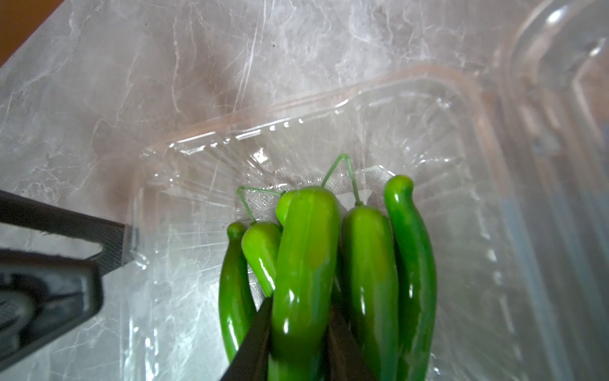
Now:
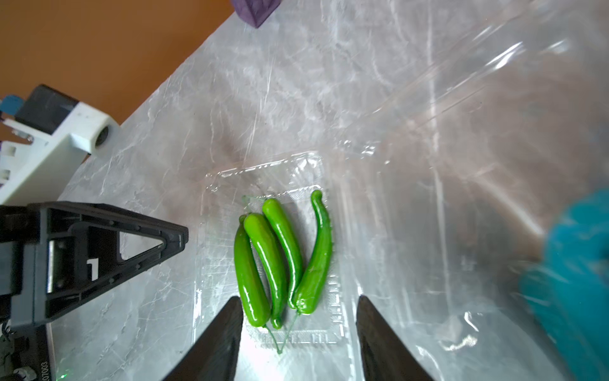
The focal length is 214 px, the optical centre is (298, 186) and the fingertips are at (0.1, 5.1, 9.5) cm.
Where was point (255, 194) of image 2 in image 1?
[253, 183]
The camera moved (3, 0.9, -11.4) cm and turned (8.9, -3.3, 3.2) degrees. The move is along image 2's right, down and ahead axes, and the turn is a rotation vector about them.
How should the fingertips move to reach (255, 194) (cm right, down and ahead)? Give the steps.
Match in image 1: (253, 183)
Lens distortion: small, but non-square pixels can throw off triangulation
Depth by eye ≈ 25.5 cm
Right of the camera ≈ -5.2 cm
Down from the camera ≈ 0.8 cm
Offset = (right, down, depth) - fingertips = (-5.2, 0.8, 25.5) - (0.1, 5.1, 9.5) = (-5.3, -4.3, 16.0) cm
Is that point where the fingertips would close? no
